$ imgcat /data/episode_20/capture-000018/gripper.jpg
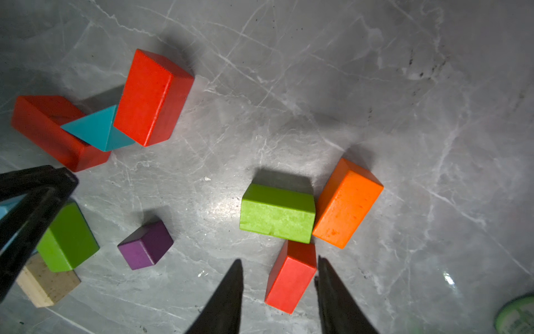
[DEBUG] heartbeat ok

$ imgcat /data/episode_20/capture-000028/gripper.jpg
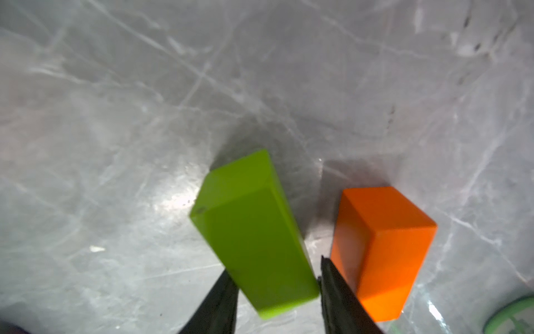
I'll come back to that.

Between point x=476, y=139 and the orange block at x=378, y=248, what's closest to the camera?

The orange block at x=378, y=248

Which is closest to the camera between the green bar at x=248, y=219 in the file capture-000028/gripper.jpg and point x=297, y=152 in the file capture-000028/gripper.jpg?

The green bar at x=248, y=219 in the file capture-000028/gripper.jpg

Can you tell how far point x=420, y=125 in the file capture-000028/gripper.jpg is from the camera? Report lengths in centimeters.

About 9.0 cm

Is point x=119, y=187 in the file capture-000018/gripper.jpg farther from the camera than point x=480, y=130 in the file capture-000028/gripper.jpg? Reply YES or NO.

YES

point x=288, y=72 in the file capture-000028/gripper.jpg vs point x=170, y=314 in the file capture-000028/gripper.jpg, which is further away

Point x=170, y=314 in the file capture-000028/gripper.jpg

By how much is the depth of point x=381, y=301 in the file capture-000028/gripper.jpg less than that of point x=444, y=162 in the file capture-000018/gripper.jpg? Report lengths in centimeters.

6.6 cm

